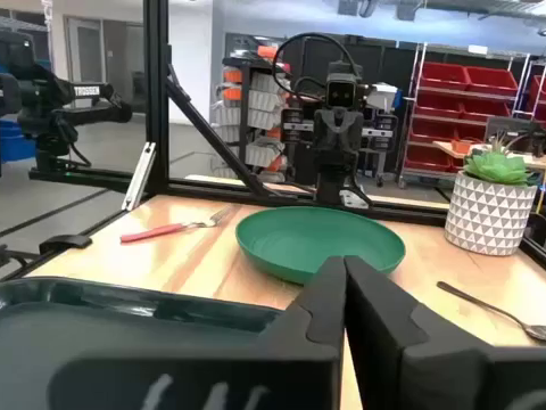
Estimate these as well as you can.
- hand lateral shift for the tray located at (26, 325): left: 27.2 cm
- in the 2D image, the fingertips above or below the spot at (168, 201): below
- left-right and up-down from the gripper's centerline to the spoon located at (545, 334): right: 25.3 cm and down: 21.7 cm
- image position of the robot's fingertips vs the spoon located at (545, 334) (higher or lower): higher
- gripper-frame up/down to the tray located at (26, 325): down: 16.9 cm
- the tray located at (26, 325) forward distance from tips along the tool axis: 18.4 cm
